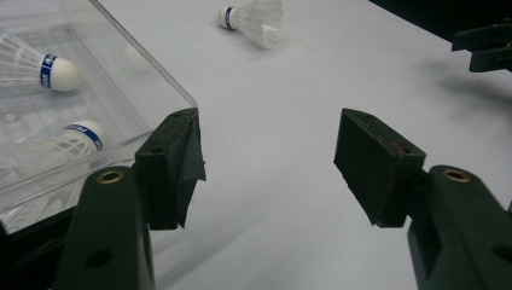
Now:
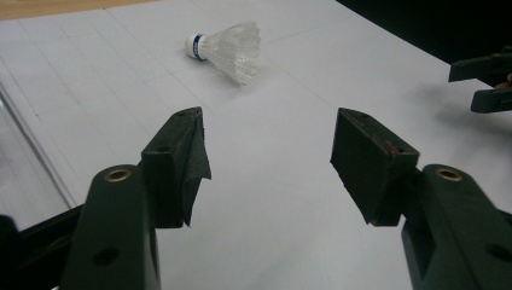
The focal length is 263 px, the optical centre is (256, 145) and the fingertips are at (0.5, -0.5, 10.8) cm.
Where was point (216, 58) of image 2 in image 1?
[245, 28]
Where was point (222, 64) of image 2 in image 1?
[251, 30]
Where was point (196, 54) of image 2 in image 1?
[227, 24]
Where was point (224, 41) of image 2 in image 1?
[252, 9]
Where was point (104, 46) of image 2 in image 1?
[151, 16]
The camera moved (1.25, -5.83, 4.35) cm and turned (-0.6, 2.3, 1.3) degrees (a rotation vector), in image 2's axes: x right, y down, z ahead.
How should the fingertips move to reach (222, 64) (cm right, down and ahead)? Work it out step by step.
Same point in image 1: (251, 30)
Lens distortion: small
Without the rotation = (251, 30) rotated by (0.6, -2.3, -1.3) degrees = (238, 27)
Shift in y = 27 - 64 = -37 px
Pixels from centre = 27 - 145 = -118 px
Depth = (focal length * move down - pixels from centre * move ahead) / shift = (263 * (-5.83) - (-118) * 4.35) / (-37) = (-1533.29 - (-513.3)) / (-37) = -1019.99 / (-37) = 27.6 cm
Right of the camera = (x - centre x) * depth / focal length = (222 - 256) * 27.6 / 263 = -3.6 cm
Down from the camera = (y - centre y) * depth / focal length = (64 - 145) * 27.6 / 263 = -8.5 cm
From the fingertips = (right, down, depth) - fingertips = (-3.6, -8.5, 27.6) - (0.5, -0.5, 10.8) = (-4.1, -8.0, 16.8) cm
Is that point where the fingertips would close? no
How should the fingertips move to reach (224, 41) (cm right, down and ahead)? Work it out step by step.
Same point in image 1: (252, 9)
Lens distortion: small
Without the rotation = (252, 9) rotated by (0.6, -2.3, -1.3) degrees = (238, 6)
Shift in y = 6 - 41 = -35 px
Pixels from centre = 6 - 145 = -139 px
Depth = (focal length * move down - pixels from centre * move ahead) / shift = (263 * (-5.83) - (-139) * 4.35) / (-35) = (-1533.29 - (-604.65)) / (-35) = -928.64 / (-35) = 26.5 cm
Right of the camera = (x - centre x) * depth / focal length = (224 - 256) * 26.5 / 263 = -3.2 cm
Down from the camera = (y - centre y) * depth / focal length = (41 - 145) * 26.5 / 263 = -10.5 cm
From the fingertips = (right, down, depth) - fingertips = (-3.2, -10.5, 26.5) - (0.5, -0.5, 10.8) = (-3.7, -10.0, 15.7) cm
Is that point where the fingertips would close? no
